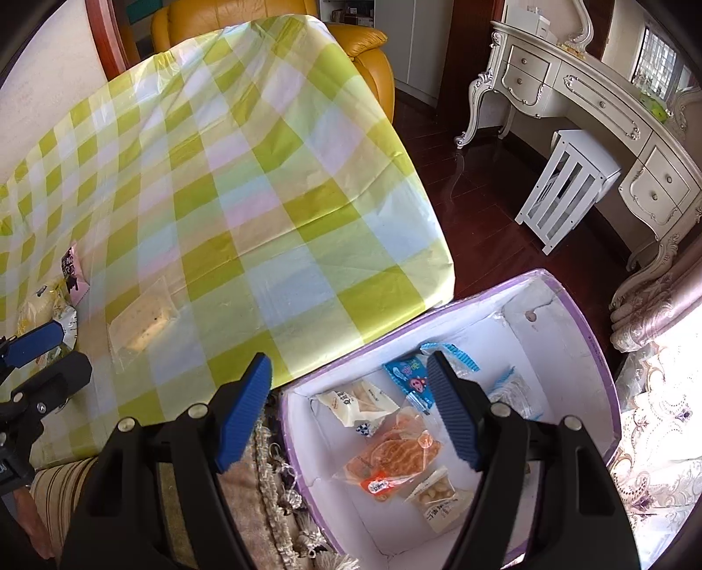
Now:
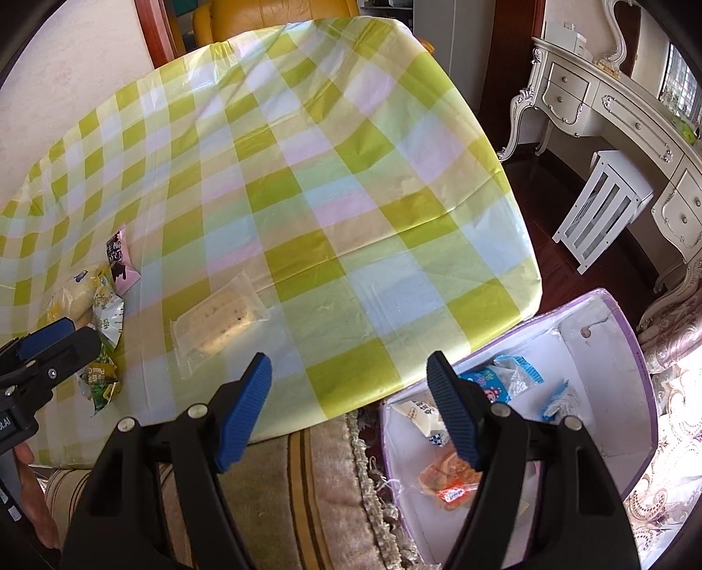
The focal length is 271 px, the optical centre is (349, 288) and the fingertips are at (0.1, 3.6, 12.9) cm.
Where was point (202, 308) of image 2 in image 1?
[129, 311]
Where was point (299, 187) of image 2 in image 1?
[216, 192]
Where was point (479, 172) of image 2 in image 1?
[379, 158]
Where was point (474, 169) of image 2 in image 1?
[374, 155]
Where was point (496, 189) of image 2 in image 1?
[397, 173]
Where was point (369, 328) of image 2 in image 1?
[260, 321]
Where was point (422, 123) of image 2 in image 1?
[326, 116]
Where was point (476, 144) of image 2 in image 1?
[375, 130]
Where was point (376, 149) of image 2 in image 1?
[287, 146]
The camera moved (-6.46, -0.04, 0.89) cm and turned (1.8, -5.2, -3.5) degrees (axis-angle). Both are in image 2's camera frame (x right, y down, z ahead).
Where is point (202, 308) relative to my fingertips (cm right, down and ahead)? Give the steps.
Same point in image 1: (129, 311)
Lens distortion: too large to triangulate
Depth: about 18.6 cm
Right of the camera: about -11.4 cm
Down from the camera: about 1.5 cm
From the fingertips = (right, down, depth) - fingertips = (-11.4, 1.5, 18.6) - (0.1, 3.6, 12.9) = (-11.5, -2.1, 5.7) cm
Between the fingers? no
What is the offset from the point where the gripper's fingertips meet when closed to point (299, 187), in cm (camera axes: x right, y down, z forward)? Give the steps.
Same point in image 1: (216, 192)
Lens distortion: too large to triangulate
Depth: about 26.7 cm
Right of the camera: about -5.3 cm
Down from the camera: about -10.6 cm
From the fingertips = (right, down, depth) - fingertips = (-5.3, -10.6, 26.7) - (0.1, 3.6, 12.9) = (-5.4, -14.2, 13.8) cm
Between the fingers? no
